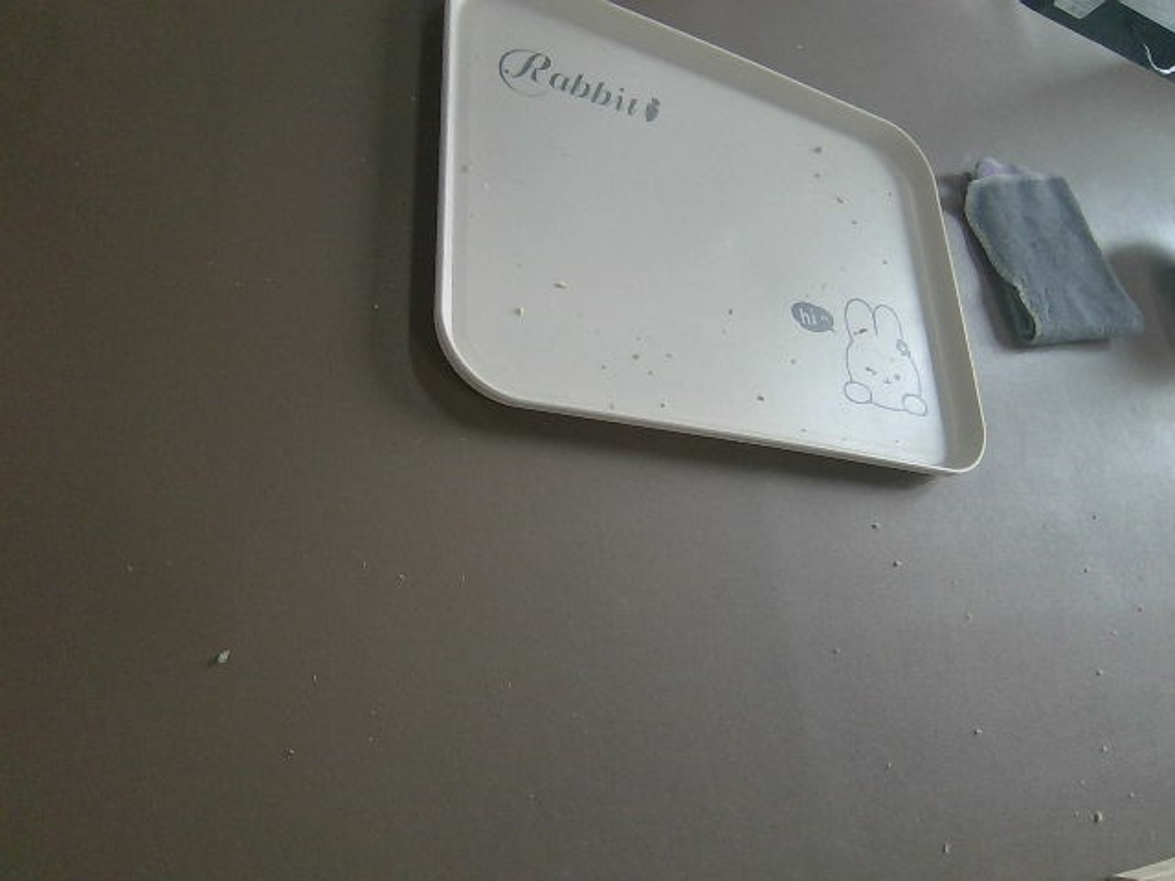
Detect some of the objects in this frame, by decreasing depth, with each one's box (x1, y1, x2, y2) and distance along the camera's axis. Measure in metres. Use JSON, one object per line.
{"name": "gray folded cloth", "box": [966, 160, 1144, 345], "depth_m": 0.559}
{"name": "white plastic tray", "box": [437, 0, 984, 472], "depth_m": 0.400}

